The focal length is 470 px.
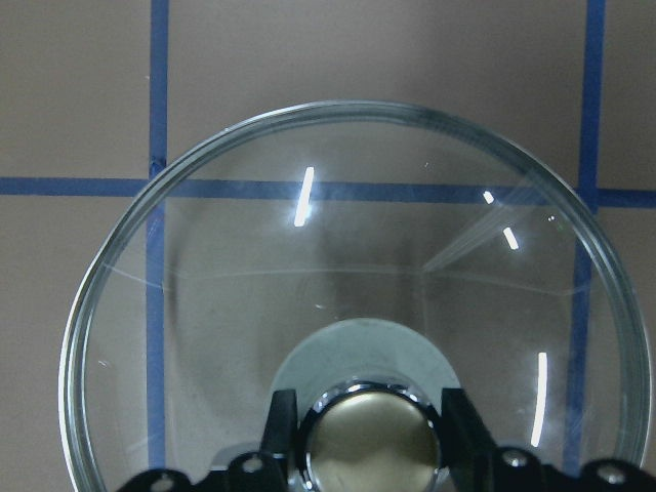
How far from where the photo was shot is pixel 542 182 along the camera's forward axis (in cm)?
20.1

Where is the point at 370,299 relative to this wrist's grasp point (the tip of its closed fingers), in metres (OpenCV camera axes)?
(0.009, -0.028, 0.102)

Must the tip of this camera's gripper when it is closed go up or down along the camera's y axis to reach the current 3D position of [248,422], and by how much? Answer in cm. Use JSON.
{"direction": "down", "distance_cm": 4.3}

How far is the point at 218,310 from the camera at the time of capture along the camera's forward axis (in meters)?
0.265

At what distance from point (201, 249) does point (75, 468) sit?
0.118 m

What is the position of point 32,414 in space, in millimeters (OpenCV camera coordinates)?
(-175, 99, 275)

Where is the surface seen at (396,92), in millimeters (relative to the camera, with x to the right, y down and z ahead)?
(35, -83, 259)

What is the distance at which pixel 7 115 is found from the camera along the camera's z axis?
0.265 meters

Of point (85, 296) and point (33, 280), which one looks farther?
point (33, 280)

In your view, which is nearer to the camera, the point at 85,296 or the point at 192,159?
the point at 85,296

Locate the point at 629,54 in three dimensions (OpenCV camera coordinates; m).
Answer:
(0.161, -0.103, 0.255)

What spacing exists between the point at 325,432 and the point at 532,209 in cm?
17.2

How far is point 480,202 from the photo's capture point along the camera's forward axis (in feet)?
0.841

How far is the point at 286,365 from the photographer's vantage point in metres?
0.181

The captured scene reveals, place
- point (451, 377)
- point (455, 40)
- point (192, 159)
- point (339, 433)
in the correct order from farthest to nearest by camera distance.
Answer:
point (455, 40), point (192, 159), point (451, 377), point (339, 433)

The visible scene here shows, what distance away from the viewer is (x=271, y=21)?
0.259 m

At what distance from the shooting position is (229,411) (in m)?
0.270

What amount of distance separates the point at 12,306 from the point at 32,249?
3.5 centimetres

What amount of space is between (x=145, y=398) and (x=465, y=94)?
248 mm

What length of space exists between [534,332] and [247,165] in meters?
0.183

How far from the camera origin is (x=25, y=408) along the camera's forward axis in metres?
0.275

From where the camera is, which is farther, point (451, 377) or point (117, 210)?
point (117, 210)

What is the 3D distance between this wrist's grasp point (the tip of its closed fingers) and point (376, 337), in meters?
0.034

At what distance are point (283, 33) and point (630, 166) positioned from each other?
0.203 meters

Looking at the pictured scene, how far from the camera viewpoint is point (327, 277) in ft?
0.860

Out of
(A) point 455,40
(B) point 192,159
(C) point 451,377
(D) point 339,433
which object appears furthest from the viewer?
(A) point 455,40

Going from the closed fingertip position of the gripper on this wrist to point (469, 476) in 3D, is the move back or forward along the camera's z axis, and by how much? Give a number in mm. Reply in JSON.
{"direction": "back", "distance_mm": 56}
